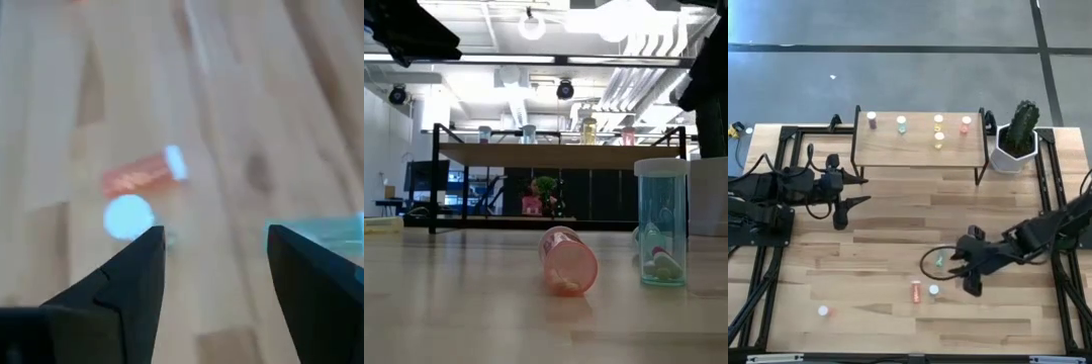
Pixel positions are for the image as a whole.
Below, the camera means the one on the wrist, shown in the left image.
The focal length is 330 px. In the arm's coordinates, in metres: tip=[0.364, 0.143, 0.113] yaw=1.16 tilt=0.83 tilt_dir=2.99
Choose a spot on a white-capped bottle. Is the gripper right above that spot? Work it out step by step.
White-capped bottle: pixel (128, 216)
Going straight down, the gripper lands at: (256, 286)
Error right in the image ≈ -0.063 m
Error up in the image ≈ 0.032 m
Image right, in the arm's axes = (cos(yaw), sin(yaw)) = (cos(1.16), sin(1.16)) = (0.399, 0.917)
Image up, in the arm's axes = (-sin(yaw), cos(yaw)) = (-0.917, 0.399)
Move = error right * image right + error up * image up = -0.063 * (0.399, 0.917) + 0.032 * (-0.917, 0.399) = (-0.054, -0.045) m
Target = tip + move = (0.364, 0.143) + (-0.054, -0.045) = (0.310, 0.098) m
Distance to move = sqrt((-0.054)^2 + (-0.045)^2) = 0.070 m
Lined up (within 0.02 m)? 0.070 >= 0.02, so no
